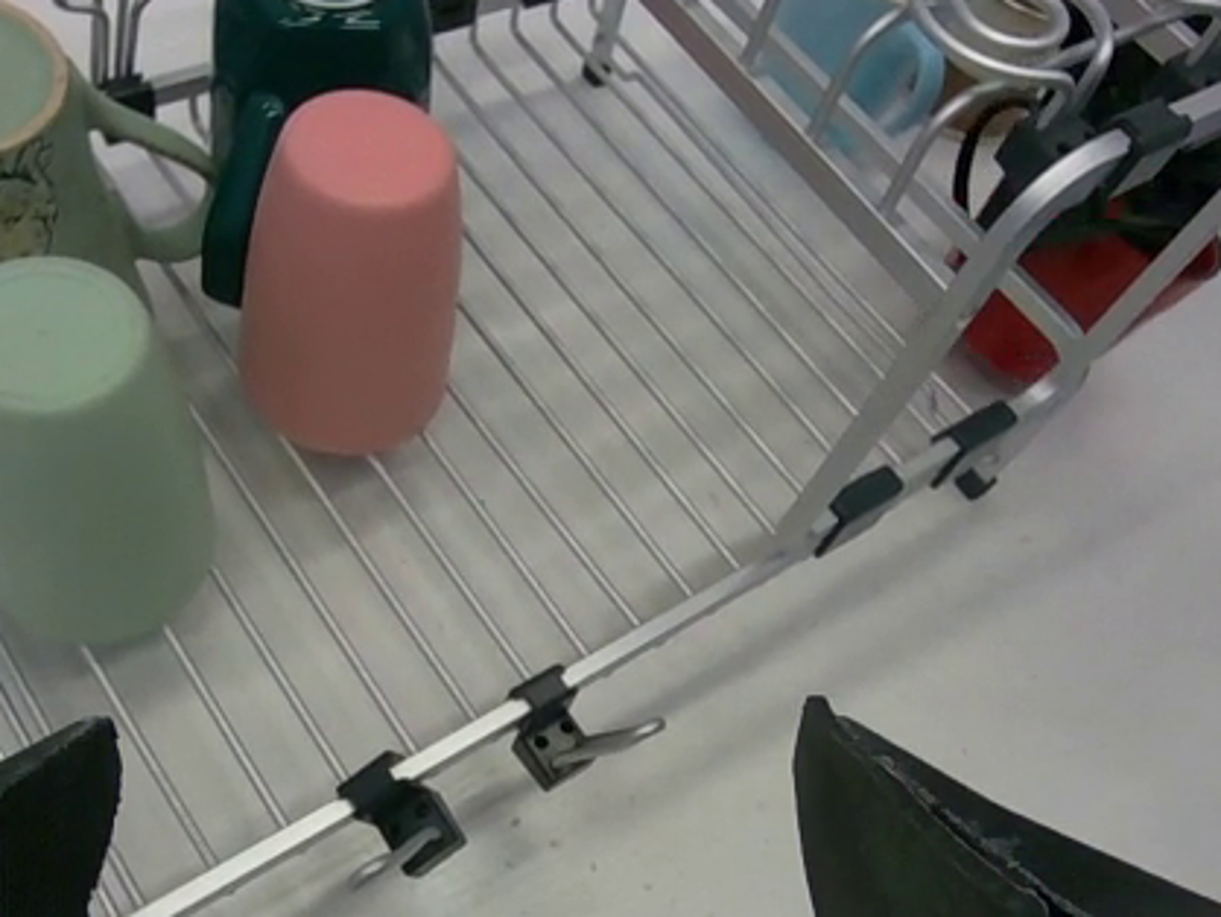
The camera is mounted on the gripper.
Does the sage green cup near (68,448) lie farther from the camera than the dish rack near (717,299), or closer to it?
closer
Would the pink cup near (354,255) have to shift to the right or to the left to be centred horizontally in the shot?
right
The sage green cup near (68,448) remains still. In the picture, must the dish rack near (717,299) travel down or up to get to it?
down
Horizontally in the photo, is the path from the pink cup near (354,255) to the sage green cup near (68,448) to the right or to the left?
left
